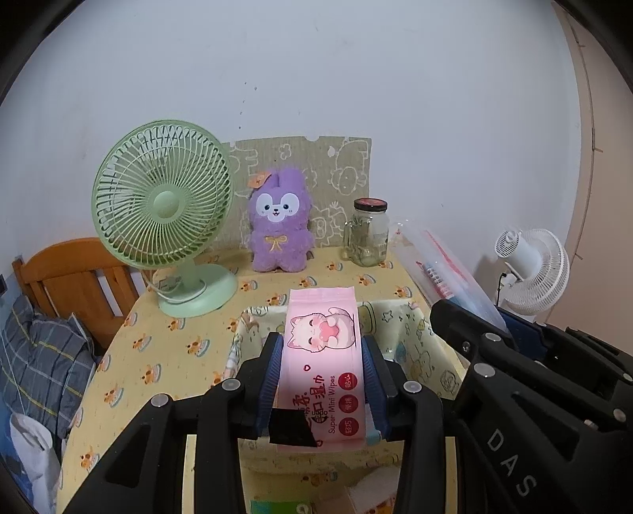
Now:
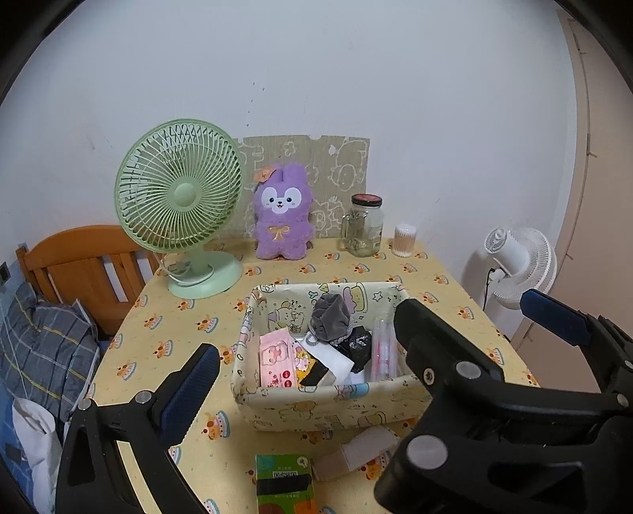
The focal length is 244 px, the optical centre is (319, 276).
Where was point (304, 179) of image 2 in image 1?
[302, 184]
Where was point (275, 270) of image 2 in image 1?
[272, 284]
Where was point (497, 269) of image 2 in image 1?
[509, 274]
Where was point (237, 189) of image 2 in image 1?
[226, 197]
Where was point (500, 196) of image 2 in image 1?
[509, 196]
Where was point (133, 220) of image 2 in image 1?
[112, 234]
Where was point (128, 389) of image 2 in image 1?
[115, 416]
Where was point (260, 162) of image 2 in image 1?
[254, 167]
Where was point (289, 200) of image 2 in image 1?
[286, 207]
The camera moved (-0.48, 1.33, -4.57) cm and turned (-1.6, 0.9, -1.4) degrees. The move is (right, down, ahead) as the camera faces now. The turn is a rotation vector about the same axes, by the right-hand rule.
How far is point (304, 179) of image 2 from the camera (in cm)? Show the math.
Match in image 1: (302, 184)
Lens distortion: small
Corrected for the turn = (302, 184) rotated by (1.6, -0.9, 1.4) degrees = (300, 176)
Shift in x = 300 - 304 = -4 px, too small to triangulate
Depth by eye: about 54.1 cm
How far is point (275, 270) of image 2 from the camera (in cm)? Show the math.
Match in image 1: (272, 284)
Lens distortion: small
Corrected for the turn = (272, 284) rotated by (1.6, -0.9, 1.4) degrees = (268, 276)
Shift in x = 268 - 275 = -7 px, too small to triangulate
Depth by eye: about 52.5 cm
